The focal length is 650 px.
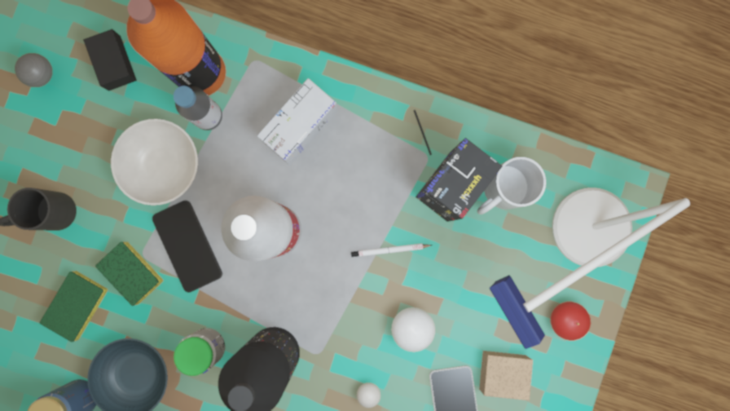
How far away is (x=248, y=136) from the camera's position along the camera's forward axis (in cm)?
111.5

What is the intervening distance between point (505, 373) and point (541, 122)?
96.4 centimetres

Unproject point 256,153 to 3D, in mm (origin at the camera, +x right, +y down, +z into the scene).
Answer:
(-185, -88, 1114)

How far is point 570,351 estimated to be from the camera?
1.104m

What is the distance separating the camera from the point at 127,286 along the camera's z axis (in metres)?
1.072

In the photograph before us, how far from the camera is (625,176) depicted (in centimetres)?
111.9

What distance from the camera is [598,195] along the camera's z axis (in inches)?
43.27

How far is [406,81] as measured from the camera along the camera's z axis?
1124 millimetres

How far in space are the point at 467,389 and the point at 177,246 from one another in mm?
541

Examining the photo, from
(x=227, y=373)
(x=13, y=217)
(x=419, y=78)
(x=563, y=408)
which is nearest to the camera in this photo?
(x=227, y=373)

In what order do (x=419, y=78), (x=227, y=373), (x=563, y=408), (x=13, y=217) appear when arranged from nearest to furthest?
(x=227, y=373) → (x=13, y=217) → (x=563, y=408) → (x=419, y=78)

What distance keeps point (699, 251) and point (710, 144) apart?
0.301 metres

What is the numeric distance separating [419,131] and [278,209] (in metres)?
0.349

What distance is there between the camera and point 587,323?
1.053 meters

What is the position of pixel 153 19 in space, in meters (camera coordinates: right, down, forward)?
(-0.267, -0.235, 0.826)

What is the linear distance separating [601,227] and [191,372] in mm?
696

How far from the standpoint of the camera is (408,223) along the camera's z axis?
3.647 ft

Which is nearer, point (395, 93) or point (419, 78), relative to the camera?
point (395, 93)

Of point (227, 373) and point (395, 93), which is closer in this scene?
point (227, 373)

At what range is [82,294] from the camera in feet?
3.531

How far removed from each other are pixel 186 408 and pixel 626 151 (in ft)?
4.454

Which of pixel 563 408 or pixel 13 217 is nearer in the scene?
pixel 13 217

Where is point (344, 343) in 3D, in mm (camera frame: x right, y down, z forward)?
(-35, 233, 1101)
